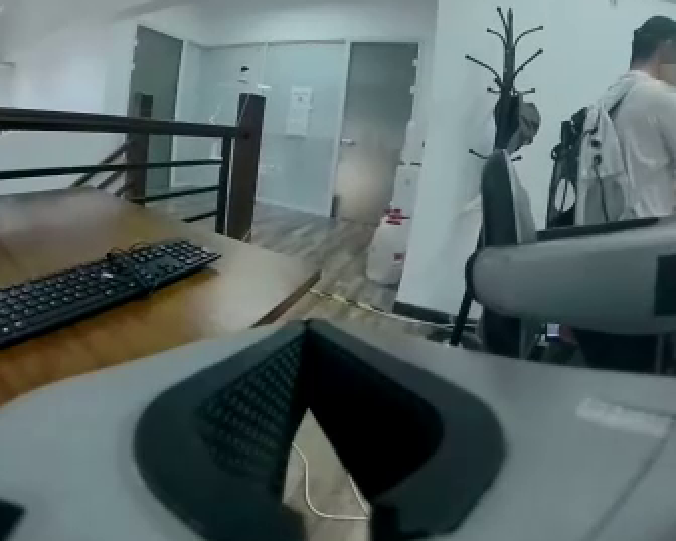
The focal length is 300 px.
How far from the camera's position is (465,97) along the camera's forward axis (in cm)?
142.0

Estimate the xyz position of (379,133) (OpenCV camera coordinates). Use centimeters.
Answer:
(55.5, -167.8, 353.1)

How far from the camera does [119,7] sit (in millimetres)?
1851

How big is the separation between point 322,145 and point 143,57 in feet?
9.351

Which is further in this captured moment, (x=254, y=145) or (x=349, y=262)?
(x=349, y=262)

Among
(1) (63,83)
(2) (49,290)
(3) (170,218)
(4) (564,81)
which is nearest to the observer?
(2) (49,290)

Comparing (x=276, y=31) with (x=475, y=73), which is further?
(x=276, y=31)

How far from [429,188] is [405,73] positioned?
2434 millimetres

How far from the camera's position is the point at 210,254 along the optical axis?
570 mm

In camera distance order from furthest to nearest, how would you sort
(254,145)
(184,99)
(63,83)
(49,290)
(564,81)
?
(184,99) → (63,83) → (254,145) → (564,81) → (49,290)

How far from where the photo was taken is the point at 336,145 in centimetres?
370.8

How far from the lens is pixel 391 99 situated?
10.922 feet

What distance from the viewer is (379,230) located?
2.307 meters

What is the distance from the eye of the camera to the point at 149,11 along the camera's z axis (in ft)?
6.365

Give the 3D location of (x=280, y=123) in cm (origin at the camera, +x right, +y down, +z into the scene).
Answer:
(-78.2, -202.1, 381.1)

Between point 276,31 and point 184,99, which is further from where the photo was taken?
point 184,99

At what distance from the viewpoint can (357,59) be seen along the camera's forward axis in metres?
3.231

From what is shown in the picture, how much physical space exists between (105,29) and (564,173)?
436.4 cm

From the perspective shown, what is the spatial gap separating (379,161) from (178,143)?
311.0 cm

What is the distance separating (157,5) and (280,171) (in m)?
2.648

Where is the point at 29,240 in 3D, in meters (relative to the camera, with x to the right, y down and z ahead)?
(-0.652, -0.014, 0.466)

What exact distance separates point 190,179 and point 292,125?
1.958m

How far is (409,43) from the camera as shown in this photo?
2979 millimetres
